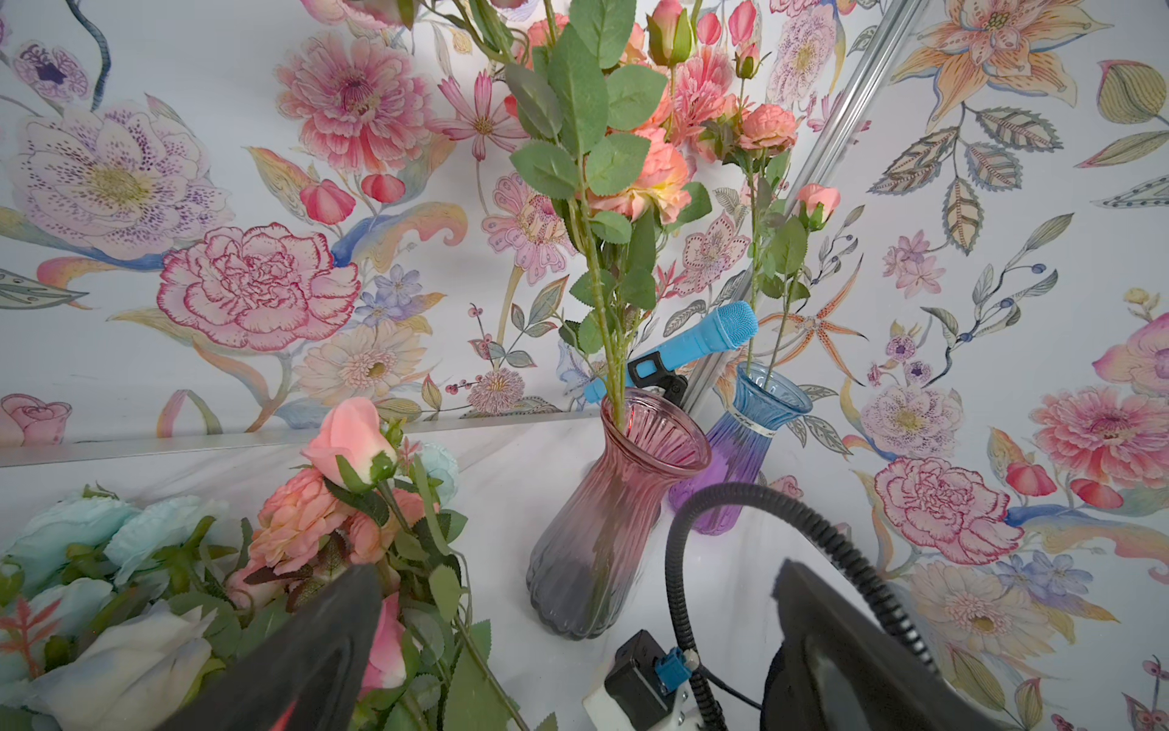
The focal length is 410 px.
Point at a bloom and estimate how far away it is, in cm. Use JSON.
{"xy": [257, 287], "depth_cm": 39.8}
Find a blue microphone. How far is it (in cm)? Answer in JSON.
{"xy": [728, 326], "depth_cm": 44.9}
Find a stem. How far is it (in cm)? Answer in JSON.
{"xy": [103, 47], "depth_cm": 28.0}
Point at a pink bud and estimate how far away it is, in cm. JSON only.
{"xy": [708, 24], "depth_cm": 50.3}
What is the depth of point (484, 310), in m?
0.54
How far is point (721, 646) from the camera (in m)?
0.45
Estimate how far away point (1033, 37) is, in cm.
53.4
